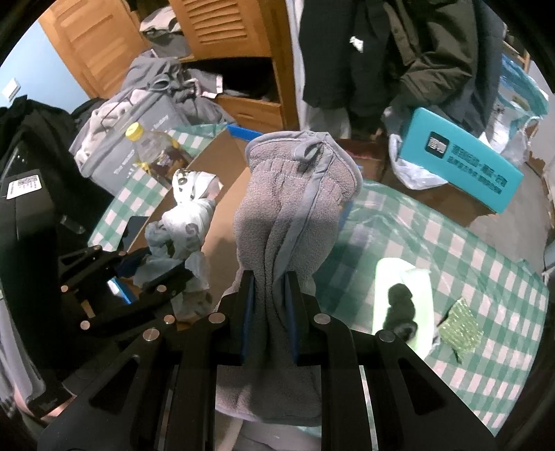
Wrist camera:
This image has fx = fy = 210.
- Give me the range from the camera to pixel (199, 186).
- Looks like 17.1 centimetres.
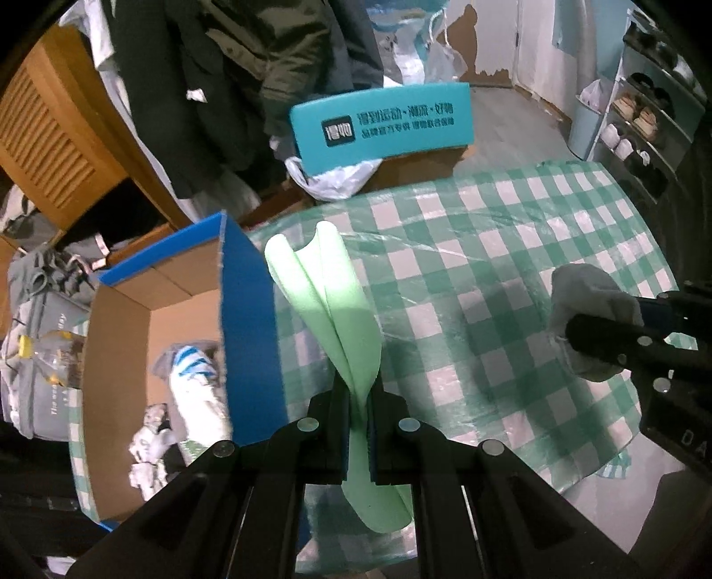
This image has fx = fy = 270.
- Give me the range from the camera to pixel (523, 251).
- Looks like 29.2 centimetres.
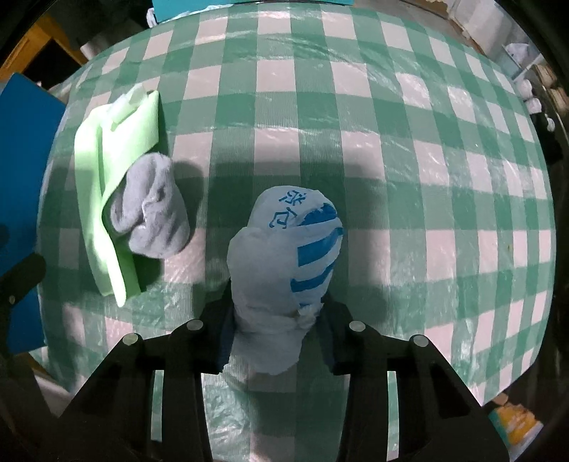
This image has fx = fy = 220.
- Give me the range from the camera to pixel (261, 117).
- Looks like 13.9 centimetres.
